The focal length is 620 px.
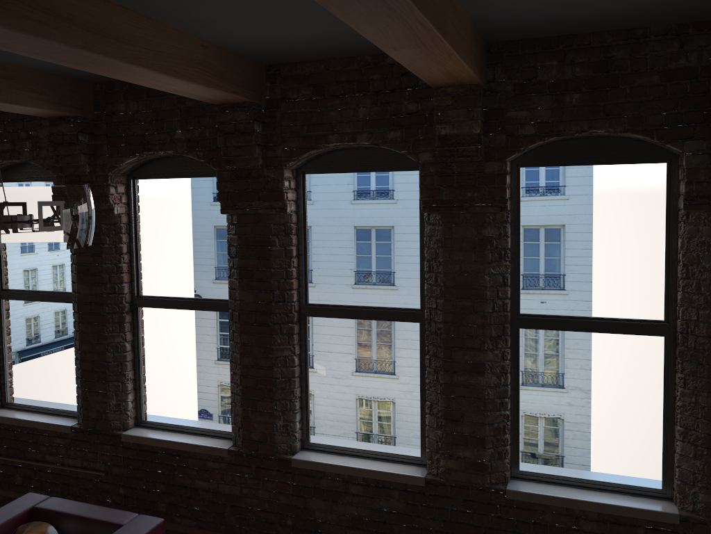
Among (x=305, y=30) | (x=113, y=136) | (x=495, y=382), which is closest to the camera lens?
(x=305, y=30)

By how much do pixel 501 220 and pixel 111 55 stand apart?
2.33m

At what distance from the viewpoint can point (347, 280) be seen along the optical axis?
428 centimetres

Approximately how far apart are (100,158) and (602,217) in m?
3.58

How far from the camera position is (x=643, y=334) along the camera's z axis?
3621 mm

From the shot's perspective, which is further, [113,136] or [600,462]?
[113,136]

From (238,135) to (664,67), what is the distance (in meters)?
2.55

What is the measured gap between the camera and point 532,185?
150 inches

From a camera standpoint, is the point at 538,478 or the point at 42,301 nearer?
the point at 538,478

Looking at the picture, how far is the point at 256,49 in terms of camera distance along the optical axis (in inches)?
146

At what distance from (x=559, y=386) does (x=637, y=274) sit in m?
0.83

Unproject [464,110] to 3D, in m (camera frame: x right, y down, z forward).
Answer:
(0.62, -0.73, 3.52)

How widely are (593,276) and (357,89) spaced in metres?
1.86

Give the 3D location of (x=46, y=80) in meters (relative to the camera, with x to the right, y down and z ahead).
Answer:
(-2.13, -1.09, 4.23)

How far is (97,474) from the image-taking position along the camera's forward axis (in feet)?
16.0

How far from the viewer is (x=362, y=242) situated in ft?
13.9

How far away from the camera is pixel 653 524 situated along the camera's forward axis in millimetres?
3523

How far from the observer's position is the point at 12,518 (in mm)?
3721

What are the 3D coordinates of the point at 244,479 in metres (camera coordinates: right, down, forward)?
(-0.81, 1.74, 4.44)

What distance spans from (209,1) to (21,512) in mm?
3235

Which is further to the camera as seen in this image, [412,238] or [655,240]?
[412,238]

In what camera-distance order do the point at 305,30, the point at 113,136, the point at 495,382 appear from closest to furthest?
1. the point at 305,30
2. the point at 495,382
3. the point at 113,136

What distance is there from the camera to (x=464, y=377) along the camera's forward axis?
3840 millimetres
